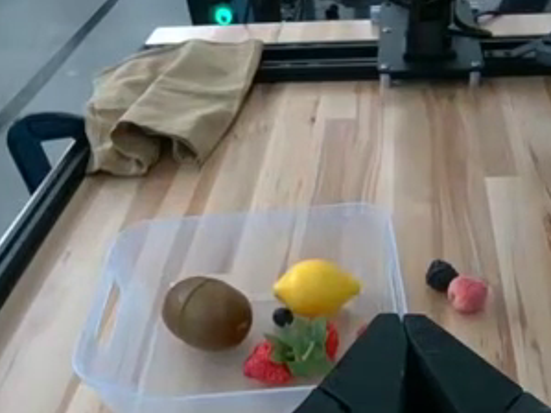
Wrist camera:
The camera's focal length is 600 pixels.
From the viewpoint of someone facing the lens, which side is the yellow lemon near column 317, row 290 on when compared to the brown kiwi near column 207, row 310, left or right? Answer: left
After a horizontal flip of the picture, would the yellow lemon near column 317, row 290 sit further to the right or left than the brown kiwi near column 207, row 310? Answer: left
